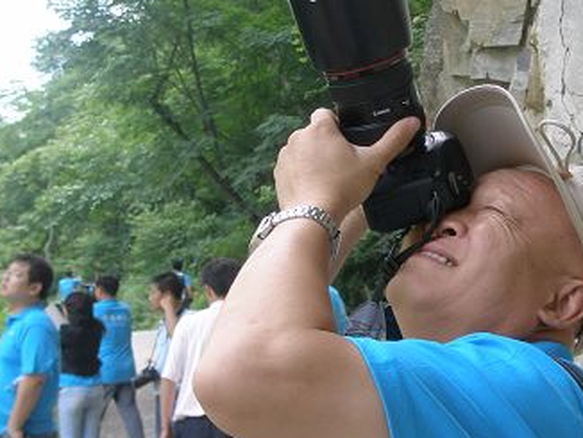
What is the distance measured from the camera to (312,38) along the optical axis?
1285 millimetres

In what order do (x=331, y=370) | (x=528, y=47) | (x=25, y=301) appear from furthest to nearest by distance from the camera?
(x=528, y=47) > (x=25, y=301) > (x=331, y=370)

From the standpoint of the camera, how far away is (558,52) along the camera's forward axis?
16.5 ft

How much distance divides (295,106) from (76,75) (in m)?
2.67

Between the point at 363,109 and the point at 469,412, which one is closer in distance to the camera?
the point at 469,412

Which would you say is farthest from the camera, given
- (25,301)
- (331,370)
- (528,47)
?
(528,47)

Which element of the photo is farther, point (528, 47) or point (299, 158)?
point (528, 47)

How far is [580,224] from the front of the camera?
137 cm

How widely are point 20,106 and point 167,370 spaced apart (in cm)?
1787

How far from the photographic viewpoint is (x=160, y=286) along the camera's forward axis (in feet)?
19.9

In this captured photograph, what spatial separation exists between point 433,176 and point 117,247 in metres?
16.1

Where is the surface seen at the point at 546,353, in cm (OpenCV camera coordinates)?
(37, 20, 127)

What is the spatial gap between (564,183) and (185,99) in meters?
9.79

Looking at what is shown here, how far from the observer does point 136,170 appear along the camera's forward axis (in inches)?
440

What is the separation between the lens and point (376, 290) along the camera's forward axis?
159cm

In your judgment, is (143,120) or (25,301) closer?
(25,301)

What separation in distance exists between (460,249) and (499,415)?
13.7 inches

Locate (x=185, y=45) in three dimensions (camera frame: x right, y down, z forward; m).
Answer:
(-1.21, -1.98, 10.35)

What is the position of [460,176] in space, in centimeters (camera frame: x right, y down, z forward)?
(28, -7, 146)

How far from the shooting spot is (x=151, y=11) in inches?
395

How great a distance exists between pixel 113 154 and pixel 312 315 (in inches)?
484

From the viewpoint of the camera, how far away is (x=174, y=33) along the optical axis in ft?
33.5

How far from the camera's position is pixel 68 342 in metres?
6.83
